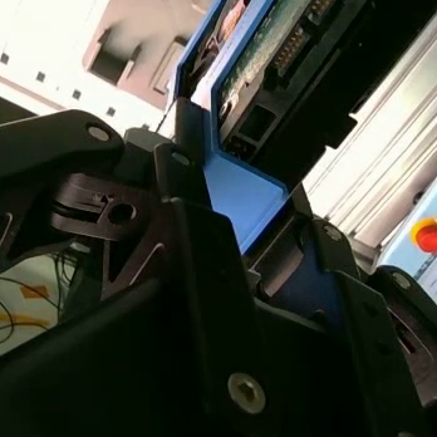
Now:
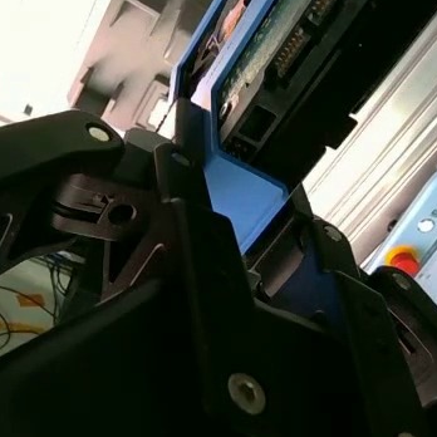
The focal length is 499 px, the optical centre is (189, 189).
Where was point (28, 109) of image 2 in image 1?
[40, 76]
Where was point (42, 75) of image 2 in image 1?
[56, 39]
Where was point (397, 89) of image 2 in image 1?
[426, 53]
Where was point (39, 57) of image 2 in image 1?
[53, 19]
